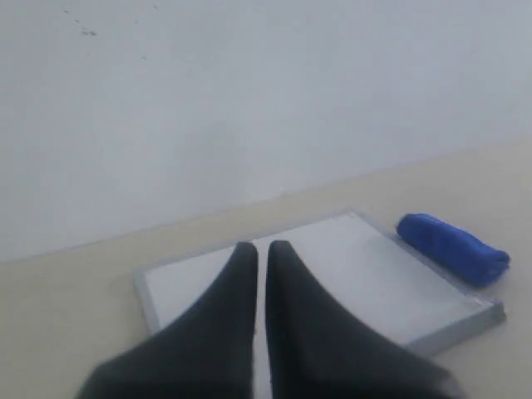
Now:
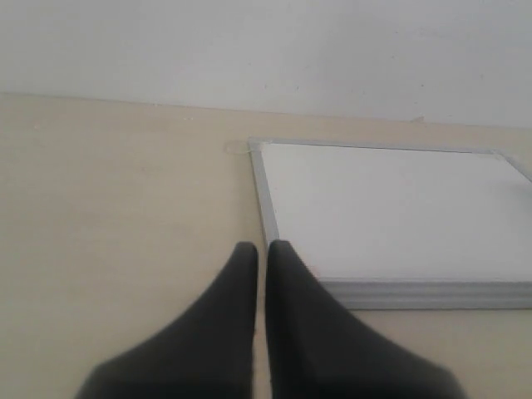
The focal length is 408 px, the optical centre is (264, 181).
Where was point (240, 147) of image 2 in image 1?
[124, 285]
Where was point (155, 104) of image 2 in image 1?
[26, 260]
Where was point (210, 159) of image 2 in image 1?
[96, 311]
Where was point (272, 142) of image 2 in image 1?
[155, 268]
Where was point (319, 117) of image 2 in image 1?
[196, 220]
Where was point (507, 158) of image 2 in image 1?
[359, 213]
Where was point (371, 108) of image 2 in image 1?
[241, 198]
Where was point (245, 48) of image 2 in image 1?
[106, 184]
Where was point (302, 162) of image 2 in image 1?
[187, 282]
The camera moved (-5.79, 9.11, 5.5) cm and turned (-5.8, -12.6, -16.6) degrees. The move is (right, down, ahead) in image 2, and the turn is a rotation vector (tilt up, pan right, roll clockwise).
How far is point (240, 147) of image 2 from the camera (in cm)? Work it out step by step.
Same point in image 1: (124, 285)
Lens distortion: small
Corrected for the turn = (124, 285) rotated by (5.8, 12.6, 16.6) degrees = (203, 209)
Shift in y = 209 - 147 = 62 px
Pixels from centre = 209 - 181 = 28 px
Depth = (focal length * move down - pixels from centre * move ahead) / shift = (408 * 9.11 - 28 * 5.5) / 62 = (3716.88 - 154) / 62 = 3562.88 / 62 = 57.5 cm
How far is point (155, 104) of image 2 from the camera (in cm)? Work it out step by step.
Same point in image 1: (26, 260)
Lens distortion: small
Corrected for the turn = (26, 260) rotated by (5.8, 12.6, 16.6) degrees = (129, 161)
Shift in y = 161 - 104 = 57 px
Pixels from centre = 161 - 181 = -20 px
Depth = (focal length * move down - pixels from centre * move ahead) / shift = (408 * 9.11 - (-20) * 5.5) / 57 = (3716.88 - (-110)) / 57 = 3826.88 / 57 = 67.1 cm
